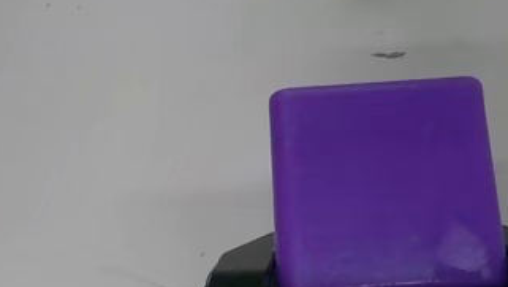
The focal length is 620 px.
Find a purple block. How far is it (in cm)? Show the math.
Position in the image: (388, 225)
Opposite edges: (276, 212), (496, 197)
Apparent size = √((496 - 276)² + (212 - 197)²) = 221 px
Physical size ≈ 2.7 cm
Depth = focal length × physical size / apparent size = 620 × 2.7 / 221 = 7.6 cm
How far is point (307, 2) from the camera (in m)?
0.121
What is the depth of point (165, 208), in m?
0.105
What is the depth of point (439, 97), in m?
0.081
